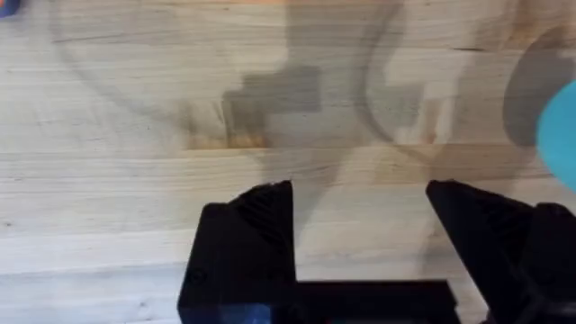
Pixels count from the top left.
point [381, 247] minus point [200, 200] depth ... 6.0 cm.
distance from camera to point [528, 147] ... 34.3 cm.
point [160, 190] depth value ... 31.6 cm.
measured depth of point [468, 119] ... 31.9 cm.
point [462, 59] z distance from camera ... 29.0 cm.
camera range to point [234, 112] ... 28.8 cm.
